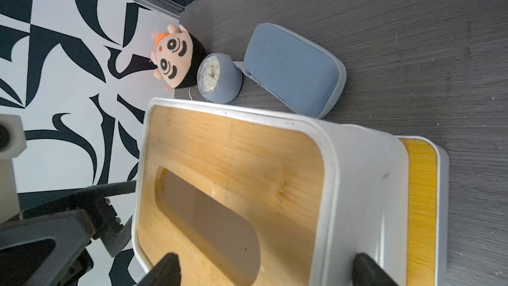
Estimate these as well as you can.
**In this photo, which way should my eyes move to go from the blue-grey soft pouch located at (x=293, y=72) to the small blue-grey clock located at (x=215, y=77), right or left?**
left

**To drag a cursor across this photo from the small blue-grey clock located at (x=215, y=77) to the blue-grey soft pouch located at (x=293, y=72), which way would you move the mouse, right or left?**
right

